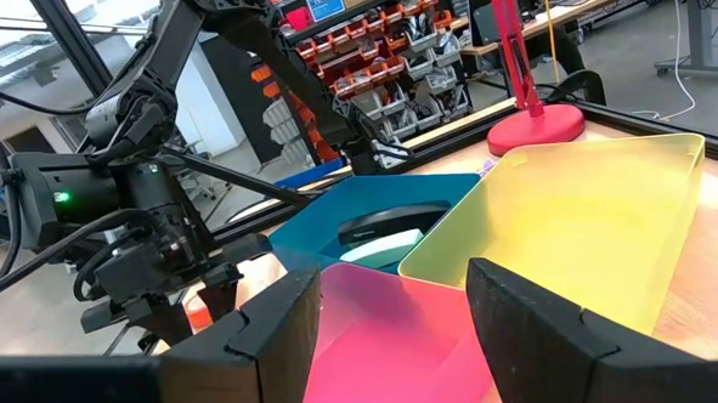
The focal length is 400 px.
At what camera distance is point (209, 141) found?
4.598m

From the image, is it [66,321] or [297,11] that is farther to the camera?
[66,321]

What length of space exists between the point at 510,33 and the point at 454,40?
5.730 feet

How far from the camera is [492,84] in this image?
12.491ft

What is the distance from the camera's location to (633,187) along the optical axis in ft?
1.347

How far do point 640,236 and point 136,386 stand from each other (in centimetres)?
43.5

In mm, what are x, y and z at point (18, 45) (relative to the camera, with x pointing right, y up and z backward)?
(-3397, 1559, -3867)

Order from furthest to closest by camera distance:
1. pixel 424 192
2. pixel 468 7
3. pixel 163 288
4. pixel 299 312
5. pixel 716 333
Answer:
1. pixel 468 7
2. pixel 424 192
3. pixel 163 288
4. pixel 716 333
5. pixel 299 312

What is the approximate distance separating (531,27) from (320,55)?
3.826 feet

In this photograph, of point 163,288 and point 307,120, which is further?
point 307,120

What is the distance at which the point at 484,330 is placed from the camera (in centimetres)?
9.3

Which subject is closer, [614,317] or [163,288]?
[614,317]

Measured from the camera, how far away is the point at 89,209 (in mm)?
330

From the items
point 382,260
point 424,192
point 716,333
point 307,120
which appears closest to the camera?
point 716,333

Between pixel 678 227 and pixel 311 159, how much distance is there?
265.8 centimetres

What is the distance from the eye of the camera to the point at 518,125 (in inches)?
25.84

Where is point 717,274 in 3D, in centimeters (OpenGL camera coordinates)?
(27.4, -5.6, -29.8)

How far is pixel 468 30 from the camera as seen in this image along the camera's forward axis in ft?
7.551

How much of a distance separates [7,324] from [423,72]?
155.77 inches

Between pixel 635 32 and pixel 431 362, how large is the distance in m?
4.840

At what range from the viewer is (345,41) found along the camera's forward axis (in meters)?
2.227

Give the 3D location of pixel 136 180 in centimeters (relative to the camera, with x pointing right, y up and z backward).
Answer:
(-21.0, 2.0, -36.7)

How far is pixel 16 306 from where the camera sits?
3.576 metres
